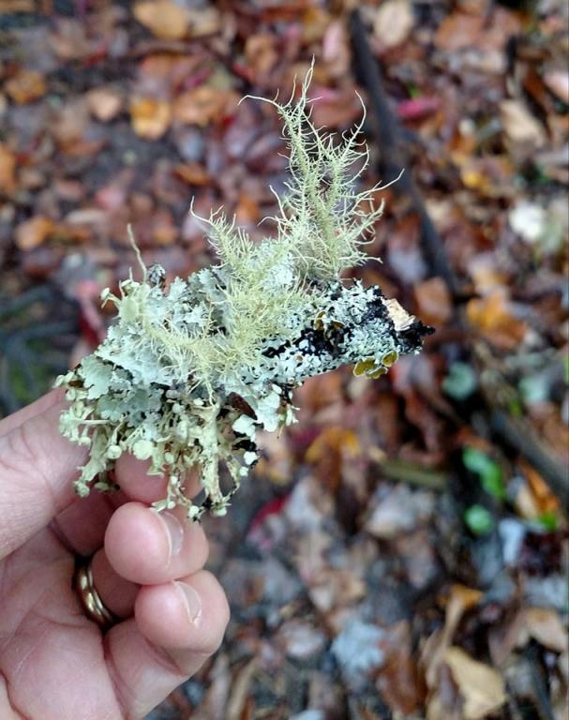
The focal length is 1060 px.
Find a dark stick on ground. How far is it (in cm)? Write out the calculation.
Position in the image: (396, 153)
Edge pixels: (351, 18), (452, 293)
Apparent size = √((452 - 351)² + (293 - 18)²) = 293 px
Actual size ≈ 30.4 cm
Distance from the camera = focal length · actual size / apparent size = 1060 · 30.4 / 293 = 110.0 cm
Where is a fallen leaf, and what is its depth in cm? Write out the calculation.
Position in the image: (447, 632)
Edge pixels: (426, 685), (467, 587)
Apparent size = √((467 - 426)² + (685 - 587)²) = 106 px
Actual size ≈ 9.2 cm
Distance from the camera = focal length · actual size / apparent size = 1060 · 9.2 / 106 = 92.0 cm
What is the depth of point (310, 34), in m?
1.187
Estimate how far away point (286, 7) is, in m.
1.197
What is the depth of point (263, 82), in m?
1.157
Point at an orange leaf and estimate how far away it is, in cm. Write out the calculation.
Position in the image: (496, 320)
Edge pixels: (473, 298), (518, 343)
Apparent size = √((518 - 473)² + (343 - 298)²) = 64 px
Actual size ≈ 6.1 cm
Distance from the camera = focal length · actual size / apparent size = 1060 · 6.1 / 64 = 101.0 cm
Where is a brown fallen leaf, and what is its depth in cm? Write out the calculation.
Position in the image: (399, 670)
Edge pixels: (396, 622), (404, 714)
Apparent size = √((404 - 396)² + (714 - 622)²) = 92 px
Actual size ≈ 7.9 cm
Distance from the camera = focal length · actual size / apparent size = 1060 · 7.9 / 92 = 91.0 cm
